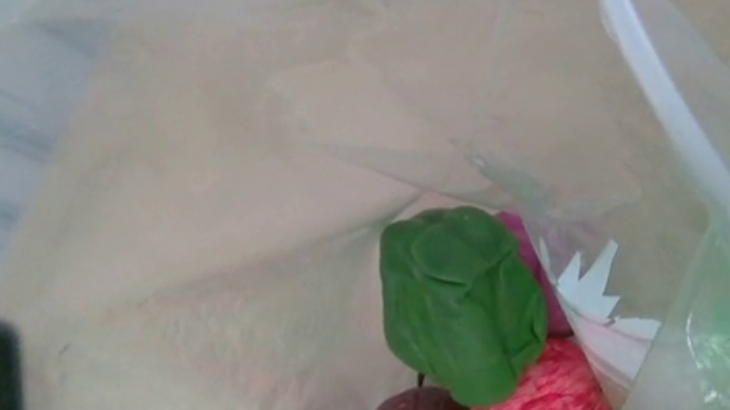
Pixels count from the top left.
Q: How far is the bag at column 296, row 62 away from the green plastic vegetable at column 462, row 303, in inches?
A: 10.9 inches.
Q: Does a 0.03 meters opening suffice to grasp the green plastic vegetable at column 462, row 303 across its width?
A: No.
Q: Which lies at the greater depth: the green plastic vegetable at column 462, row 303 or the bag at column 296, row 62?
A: The bag.
